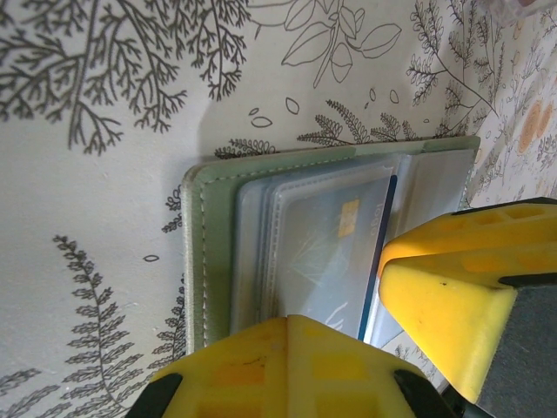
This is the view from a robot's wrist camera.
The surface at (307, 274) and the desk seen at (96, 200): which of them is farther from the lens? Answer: the surface at (307, 274)
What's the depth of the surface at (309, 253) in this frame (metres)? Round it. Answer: 0.09 metres
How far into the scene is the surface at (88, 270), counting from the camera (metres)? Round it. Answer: 0.06 metres
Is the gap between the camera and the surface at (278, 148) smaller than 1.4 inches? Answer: nope
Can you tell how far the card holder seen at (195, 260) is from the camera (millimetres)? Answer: 77 millimetres
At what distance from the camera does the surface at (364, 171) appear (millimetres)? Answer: 101 millimetres
